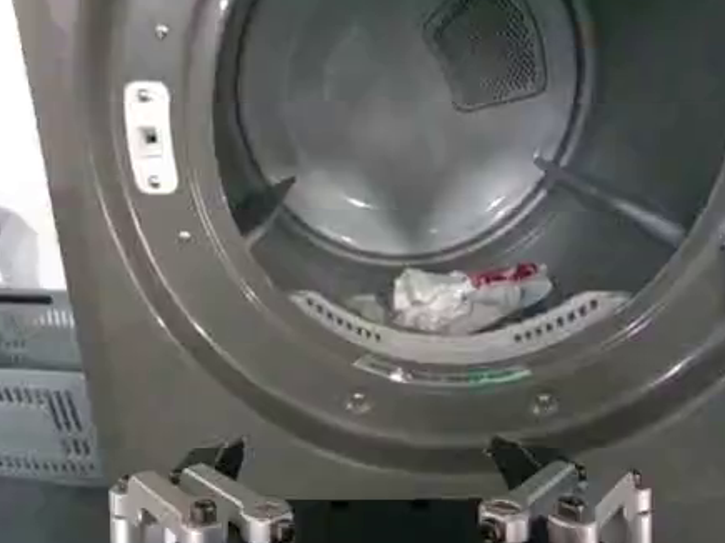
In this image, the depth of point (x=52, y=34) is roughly 0.035 meters.
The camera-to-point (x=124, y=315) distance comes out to 0.043 meters.
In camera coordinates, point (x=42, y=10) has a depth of 0.035 meters.
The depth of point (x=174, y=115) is 0.038 meters.
